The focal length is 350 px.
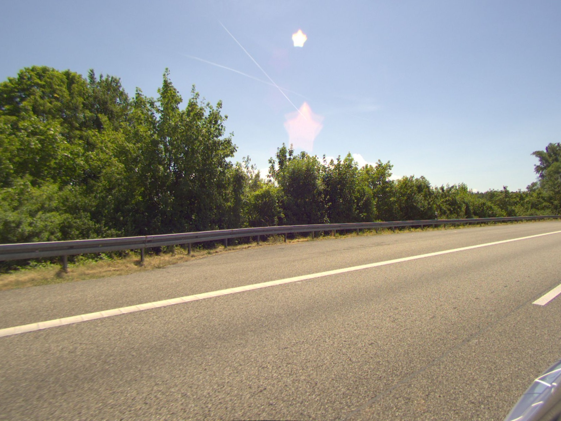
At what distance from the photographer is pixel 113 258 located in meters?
9.18

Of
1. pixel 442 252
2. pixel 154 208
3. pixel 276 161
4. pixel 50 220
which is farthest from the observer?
pixel 276 161

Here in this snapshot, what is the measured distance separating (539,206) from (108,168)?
61.9m

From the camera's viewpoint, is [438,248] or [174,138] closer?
[438,248]

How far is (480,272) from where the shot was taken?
8152 mm

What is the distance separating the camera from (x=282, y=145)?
2396cm

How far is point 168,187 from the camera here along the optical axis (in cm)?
1369

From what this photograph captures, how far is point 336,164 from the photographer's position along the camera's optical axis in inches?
941

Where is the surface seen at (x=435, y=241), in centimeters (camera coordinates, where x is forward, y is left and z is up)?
(1546, -672, -130)

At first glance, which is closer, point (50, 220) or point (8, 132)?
point (50, 220)

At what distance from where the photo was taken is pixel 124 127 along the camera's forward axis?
13650mm

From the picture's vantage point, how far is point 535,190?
60970mm

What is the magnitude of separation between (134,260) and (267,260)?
3.64 meters

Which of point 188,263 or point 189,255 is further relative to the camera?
point 189,255

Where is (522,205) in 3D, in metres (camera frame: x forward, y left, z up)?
(50.15, -33.92, 0.73)

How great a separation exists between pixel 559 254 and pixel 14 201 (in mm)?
16982

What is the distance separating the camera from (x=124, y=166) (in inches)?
528

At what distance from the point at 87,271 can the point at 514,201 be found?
56.0m

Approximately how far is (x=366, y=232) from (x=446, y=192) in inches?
855

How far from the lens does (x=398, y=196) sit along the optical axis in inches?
1242

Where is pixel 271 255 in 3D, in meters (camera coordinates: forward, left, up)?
(10.68, 0.29, -1.33)

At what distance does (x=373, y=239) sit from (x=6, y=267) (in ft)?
44.4

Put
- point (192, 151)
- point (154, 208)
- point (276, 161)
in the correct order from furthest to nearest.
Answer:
point (276, 161)
point (192, 151)
point (154, 208)
